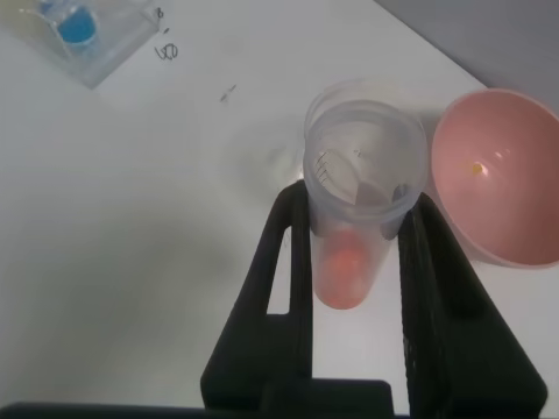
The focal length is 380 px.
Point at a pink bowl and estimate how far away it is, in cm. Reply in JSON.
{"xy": [511, 168], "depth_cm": 35.2}
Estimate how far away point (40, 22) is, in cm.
30.5
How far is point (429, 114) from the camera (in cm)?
37.8
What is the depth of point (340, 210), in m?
0.10
